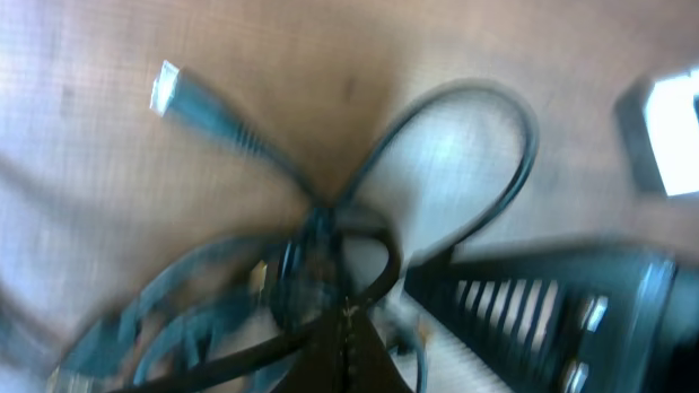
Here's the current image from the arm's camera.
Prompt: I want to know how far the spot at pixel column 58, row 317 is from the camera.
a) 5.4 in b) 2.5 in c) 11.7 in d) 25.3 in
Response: a

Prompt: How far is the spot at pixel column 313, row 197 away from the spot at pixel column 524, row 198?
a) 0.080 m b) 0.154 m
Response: b

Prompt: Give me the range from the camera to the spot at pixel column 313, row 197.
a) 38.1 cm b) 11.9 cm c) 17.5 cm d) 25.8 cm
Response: c

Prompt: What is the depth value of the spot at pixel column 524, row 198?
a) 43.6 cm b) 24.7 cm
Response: b

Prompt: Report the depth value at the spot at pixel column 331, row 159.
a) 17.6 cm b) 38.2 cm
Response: a

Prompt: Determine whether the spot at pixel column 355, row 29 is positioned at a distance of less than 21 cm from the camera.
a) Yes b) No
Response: a

